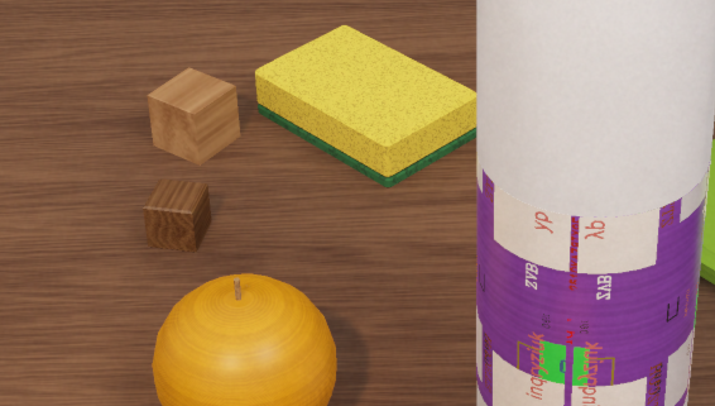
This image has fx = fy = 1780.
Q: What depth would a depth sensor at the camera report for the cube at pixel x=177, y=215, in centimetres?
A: about 87.6 centimeters
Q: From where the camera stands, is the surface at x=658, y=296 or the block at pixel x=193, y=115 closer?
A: the surface at x=658, y=296
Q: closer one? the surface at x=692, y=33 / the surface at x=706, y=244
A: the surface at x=692, y=33
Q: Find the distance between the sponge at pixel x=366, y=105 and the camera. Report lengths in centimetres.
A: about 93.9 centimeters
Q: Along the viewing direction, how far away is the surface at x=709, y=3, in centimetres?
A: about 60.8 centimeters
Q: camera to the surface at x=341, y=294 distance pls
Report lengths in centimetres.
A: about 85.8 centimeters
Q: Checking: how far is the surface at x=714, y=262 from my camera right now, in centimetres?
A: about 84.2 centimeters
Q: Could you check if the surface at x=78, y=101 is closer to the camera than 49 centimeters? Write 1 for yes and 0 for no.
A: 0
